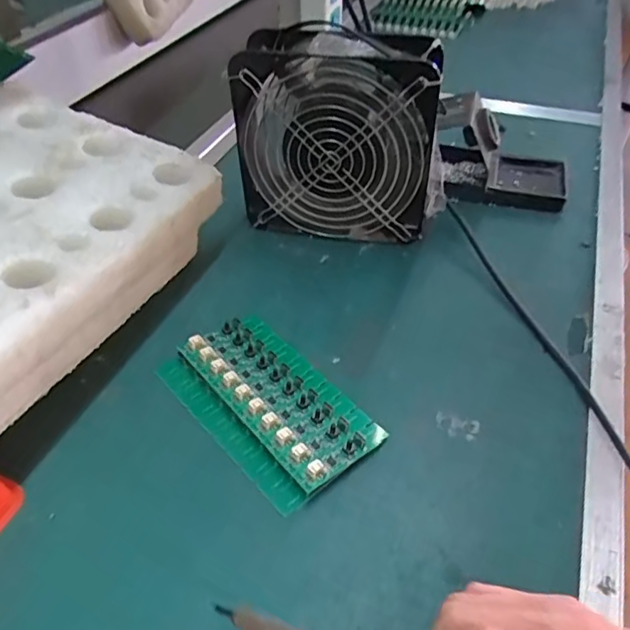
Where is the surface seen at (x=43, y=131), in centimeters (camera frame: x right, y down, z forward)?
(-20.2, -13.6, 41.4)

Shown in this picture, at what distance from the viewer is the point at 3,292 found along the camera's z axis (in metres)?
0.293

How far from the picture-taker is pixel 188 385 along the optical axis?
0.363 m

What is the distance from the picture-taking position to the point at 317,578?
0.903 feet

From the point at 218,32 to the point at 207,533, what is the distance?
0.610 m

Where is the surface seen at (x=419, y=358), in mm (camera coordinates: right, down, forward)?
(72, 29, 380)

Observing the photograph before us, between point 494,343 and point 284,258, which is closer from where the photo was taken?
point 494,343

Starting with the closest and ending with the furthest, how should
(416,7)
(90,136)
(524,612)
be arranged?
(524,612)
(90,136)
(416,7)

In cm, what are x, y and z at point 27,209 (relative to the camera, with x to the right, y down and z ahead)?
(-17.8, -6.5, 34.4)

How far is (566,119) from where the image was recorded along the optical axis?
63.0 centimetres

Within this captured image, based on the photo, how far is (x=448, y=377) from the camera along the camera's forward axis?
1.202ft

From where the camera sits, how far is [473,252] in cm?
44.1

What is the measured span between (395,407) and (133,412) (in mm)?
165

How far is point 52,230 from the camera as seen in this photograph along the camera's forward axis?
0.336m

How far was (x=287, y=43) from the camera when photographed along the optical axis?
413 millimetres

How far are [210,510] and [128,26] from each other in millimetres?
642

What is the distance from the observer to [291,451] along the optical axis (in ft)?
1.027

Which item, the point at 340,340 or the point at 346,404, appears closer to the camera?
the point at 346,404

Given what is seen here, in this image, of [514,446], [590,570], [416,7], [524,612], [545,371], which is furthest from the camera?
[416,7]

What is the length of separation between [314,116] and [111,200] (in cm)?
15.5

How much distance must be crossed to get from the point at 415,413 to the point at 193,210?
0.208 m

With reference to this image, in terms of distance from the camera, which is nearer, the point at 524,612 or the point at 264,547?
the point at 524,612

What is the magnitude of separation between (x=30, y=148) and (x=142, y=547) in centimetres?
28.6
